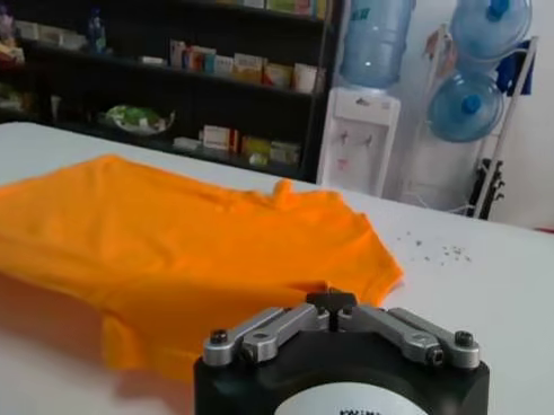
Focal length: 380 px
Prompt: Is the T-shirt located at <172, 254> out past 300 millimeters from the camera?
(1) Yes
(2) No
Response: 1

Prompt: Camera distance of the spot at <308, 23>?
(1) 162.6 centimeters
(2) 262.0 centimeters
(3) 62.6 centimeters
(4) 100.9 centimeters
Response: 1

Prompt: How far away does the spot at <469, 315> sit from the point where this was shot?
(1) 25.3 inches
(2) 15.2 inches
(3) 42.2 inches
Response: 2

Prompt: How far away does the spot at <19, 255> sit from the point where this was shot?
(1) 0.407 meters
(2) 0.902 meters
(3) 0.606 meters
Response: 1

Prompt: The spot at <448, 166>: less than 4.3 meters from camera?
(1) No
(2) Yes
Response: 2

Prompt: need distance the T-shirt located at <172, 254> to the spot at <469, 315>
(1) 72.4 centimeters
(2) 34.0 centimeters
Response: 2

